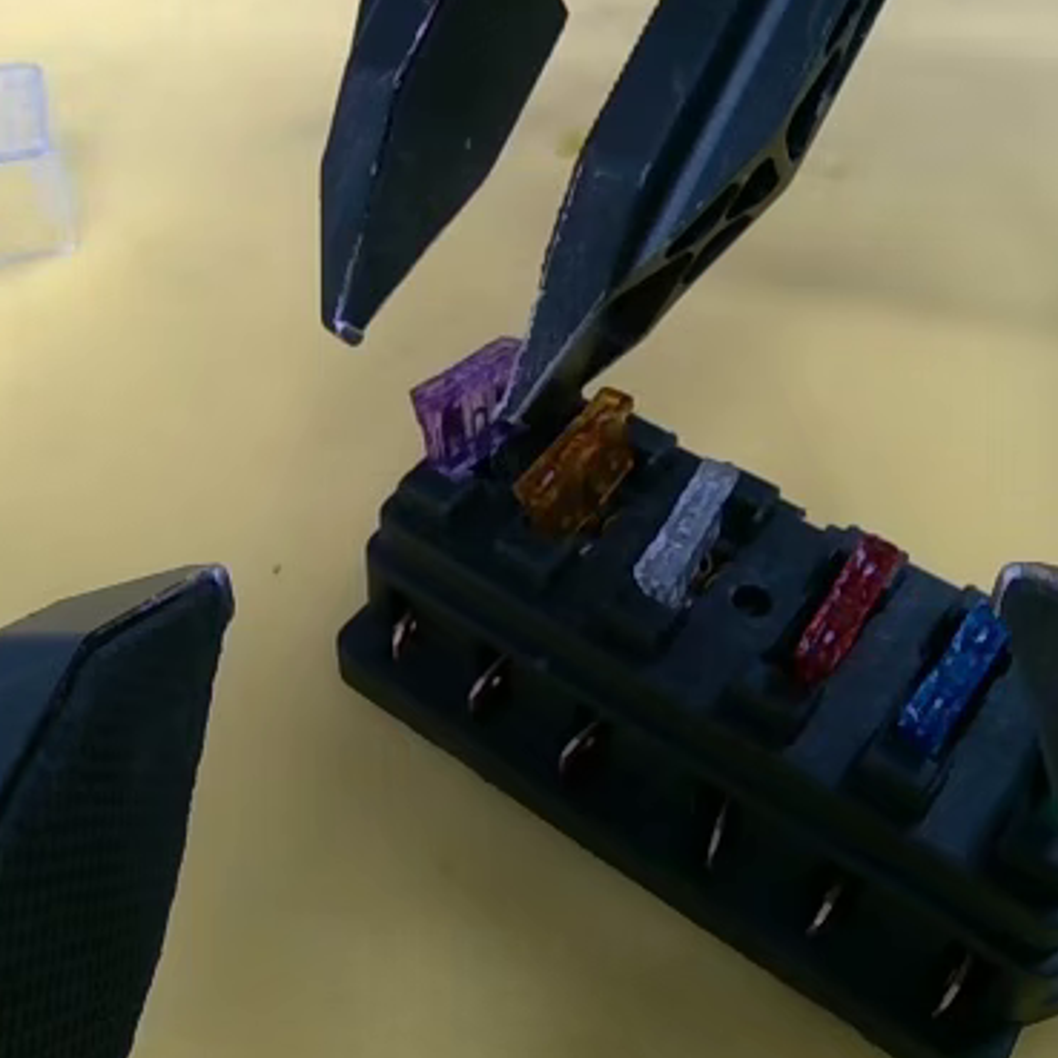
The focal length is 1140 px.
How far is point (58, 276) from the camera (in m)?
0.210
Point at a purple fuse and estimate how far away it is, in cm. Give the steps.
Pixel: (463, 408)
Edges: (454, 368), (496, 439)
Apparent span = √((496 − 454)² + (439 − 368)²) = 82 px
True span ≈ 1.0 cm
Distance from the camera = focal length × true span / apparent span = 1140 × 1.0 / 82 = 13.9 cm
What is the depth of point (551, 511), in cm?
13.3
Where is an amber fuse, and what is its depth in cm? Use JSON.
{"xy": [574, 460], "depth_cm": 13.2}
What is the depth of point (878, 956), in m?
0.123
